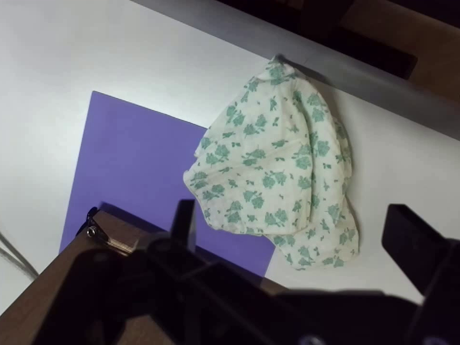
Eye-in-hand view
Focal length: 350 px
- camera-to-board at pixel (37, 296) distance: 34.0 cm
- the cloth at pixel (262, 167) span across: 20.8 cm
